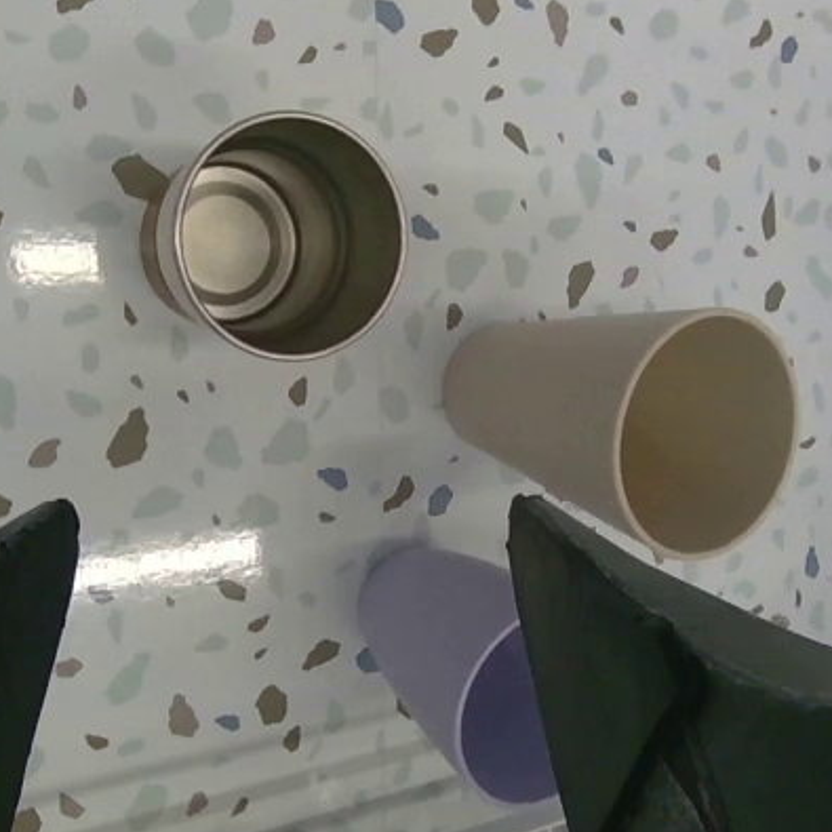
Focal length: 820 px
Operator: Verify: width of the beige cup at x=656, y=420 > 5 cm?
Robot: yes
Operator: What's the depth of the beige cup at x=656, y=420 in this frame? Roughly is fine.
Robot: 34 cm
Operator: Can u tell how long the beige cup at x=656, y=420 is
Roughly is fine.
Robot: 13 cm
